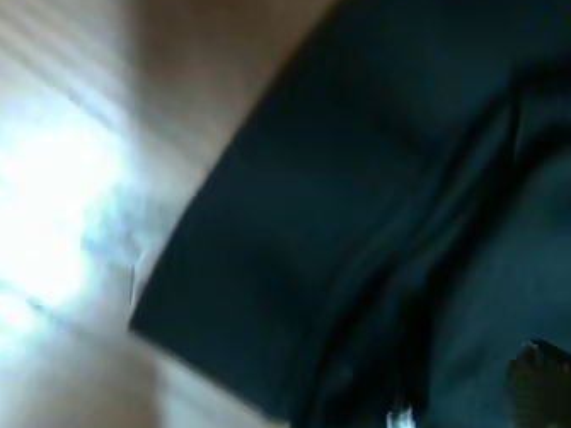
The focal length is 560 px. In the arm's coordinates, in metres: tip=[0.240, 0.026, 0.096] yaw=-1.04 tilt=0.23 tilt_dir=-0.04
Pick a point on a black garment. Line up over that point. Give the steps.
Black garment: at (495, 181)
Going straight down, the gripper lands at: (208, 191)
Gap right in the picture ≈ 0.099 m
Gap up in the picture ≈ 0.005 m
Picture right, in the arm's axes = (cos(yaw), sin(yaw)) = (cos(-1.04), sin(-1.04)) = (0.506, -0.862)
Picture up, in the arm's axes = (-sin(yaw), cos(yaw)) = (0.862, 0.506)
Move = gap right × picture right + gap up × picture up = 0.099 × (0.506, -0.862) + 0.005 × (0.862, 0.506) = (0.054, -0.083) m
Goal = tip + move = (0.240, 0.026) + (0.054, -0.083) = (0.294, -0.057) m
Length of the move = √(0.054² + (-0.083)²) = 0.099 m
Lined up before moving (within 0.02 m)? 0.099 ≥ 0.02, so no
